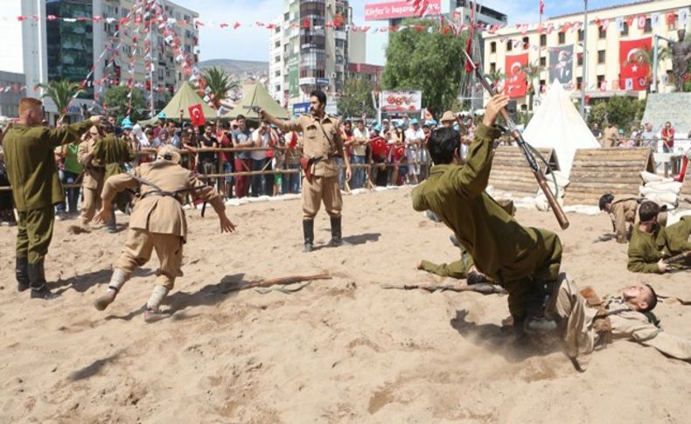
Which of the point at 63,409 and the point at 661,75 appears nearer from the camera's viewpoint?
the point at 63,409

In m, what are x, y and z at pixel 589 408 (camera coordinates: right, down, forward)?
(1.20, 0.97, 3.14)

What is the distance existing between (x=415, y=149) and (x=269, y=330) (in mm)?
11780

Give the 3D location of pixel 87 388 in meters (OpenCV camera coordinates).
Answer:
(-1.54, 1.06, 3.81)

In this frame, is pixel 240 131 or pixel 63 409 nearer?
pixel 63 409

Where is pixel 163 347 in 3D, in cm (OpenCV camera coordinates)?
(-127, 95, 445)

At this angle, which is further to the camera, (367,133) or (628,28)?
(628,28)

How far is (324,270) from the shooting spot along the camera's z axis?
6.35 m

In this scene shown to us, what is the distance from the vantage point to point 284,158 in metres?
13.3

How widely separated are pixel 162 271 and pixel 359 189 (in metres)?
9.28

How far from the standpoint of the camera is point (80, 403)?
11.9 feet

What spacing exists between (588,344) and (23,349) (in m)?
3.82

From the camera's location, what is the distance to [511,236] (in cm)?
369

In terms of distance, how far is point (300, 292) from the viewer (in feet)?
18.4

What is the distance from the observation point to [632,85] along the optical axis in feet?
188

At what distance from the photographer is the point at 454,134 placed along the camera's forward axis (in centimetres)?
387

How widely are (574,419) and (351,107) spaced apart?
73.5 metres

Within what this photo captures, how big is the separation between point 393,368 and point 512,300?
0.90 meters

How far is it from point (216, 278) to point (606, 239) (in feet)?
15.3

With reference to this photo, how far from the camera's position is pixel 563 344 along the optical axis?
3.88 meters

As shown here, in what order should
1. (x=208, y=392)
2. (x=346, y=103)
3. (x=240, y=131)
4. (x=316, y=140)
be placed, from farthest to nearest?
(x=346, y=103)
(x=240, y=131)
(x=316, y=140)
(x=208, y=392)

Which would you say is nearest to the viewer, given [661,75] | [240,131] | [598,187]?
[598,187]

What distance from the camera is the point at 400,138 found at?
1597cm
